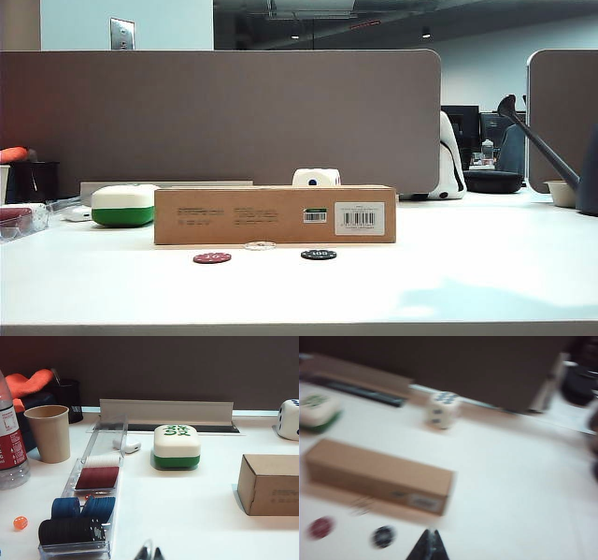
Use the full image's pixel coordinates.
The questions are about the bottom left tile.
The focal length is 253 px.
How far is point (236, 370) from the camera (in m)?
0.698
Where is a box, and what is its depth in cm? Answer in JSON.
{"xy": [296, 484], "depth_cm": 34.3}
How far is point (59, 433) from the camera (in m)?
0.461
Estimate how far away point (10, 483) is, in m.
0.403
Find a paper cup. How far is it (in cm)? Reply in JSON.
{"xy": [47, 432], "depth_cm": 44.9}
